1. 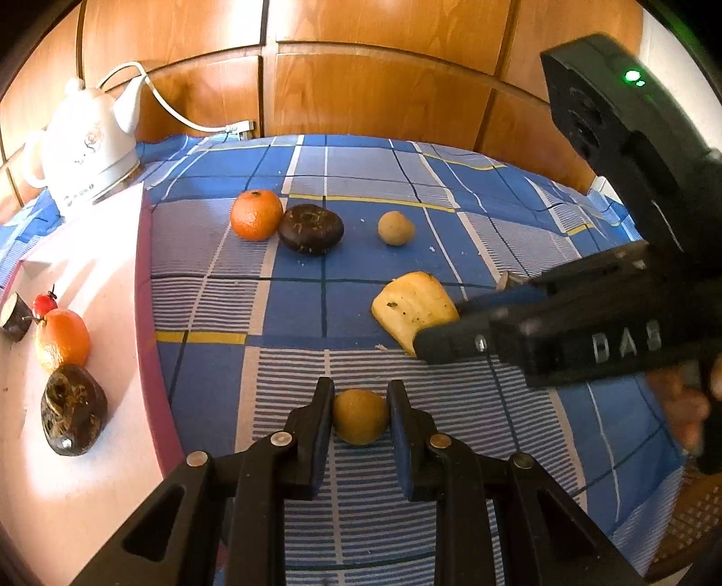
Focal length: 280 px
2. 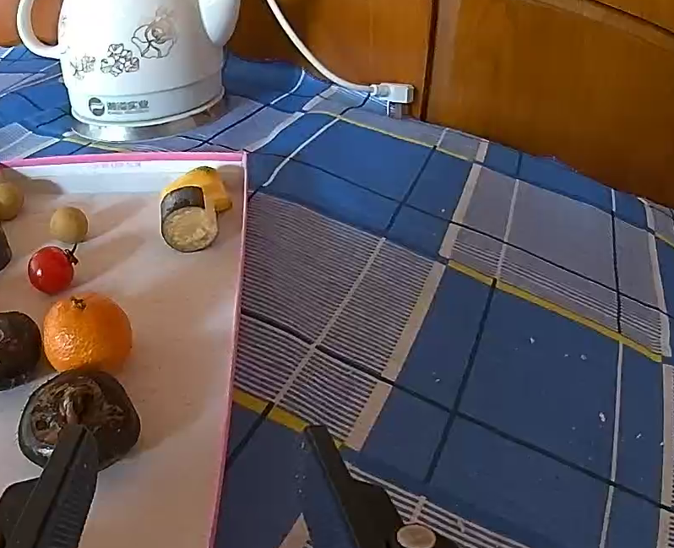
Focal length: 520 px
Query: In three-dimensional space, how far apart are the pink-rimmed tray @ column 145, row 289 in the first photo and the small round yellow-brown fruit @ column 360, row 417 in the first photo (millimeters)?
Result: Roughly 143 millimeters.
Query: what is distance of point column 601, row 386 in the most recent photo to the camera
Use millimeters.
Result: It's about 273 millimeters away.
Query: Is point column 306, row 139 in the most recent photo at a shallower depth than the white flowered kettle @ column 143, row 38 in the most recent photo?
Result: no
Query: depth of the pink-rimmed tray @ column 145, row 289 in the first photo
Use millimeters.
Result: The camera is 130 millimeters from the pink-rimmed tray @ column 145, row 289 in the first photo.
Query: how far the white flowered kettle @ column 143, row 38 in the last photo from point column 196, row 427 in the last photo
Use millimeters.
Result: My estimate is 317 millimeters.
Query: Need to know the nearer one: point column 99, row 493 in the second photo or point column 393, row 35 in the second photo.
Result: Point column 99, row 493 in the second photo.
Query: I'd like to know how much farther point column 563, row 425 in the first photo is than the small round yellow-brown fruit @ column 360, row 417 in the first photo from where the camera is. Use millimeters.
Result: Point column 563, row 425 in the first photo is 23 millimeters farther back.
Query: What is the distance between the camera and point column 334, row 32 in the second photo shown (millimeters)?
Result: I'd estimate 516 millimeters.
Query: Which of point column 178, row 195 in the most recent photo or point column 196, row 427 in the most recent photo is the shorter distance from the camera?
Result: Closer: point column 196, row 427 in the most recent photo
